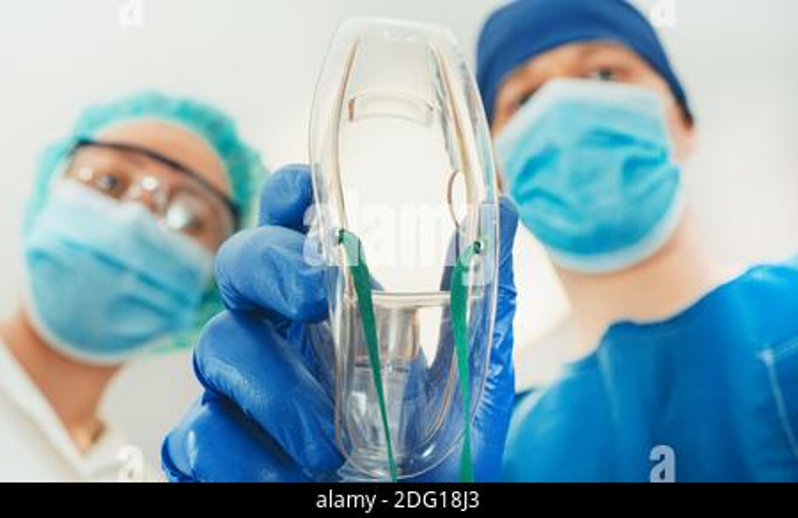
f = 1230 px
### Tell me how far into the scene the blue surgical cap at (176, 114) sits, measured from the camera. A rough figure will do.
approx. 931 mm

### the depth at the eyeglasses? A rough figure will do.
approx. 918 mm

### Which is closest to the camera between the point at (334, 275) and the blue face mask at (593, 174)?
the point at (334, 275)

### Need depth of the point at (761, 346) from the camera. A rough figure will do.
approx. 931 mm

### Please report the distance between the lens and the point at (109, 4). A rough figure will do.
approx. 926 mm

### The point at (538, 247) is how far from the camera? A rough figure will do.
approx. 935 mm

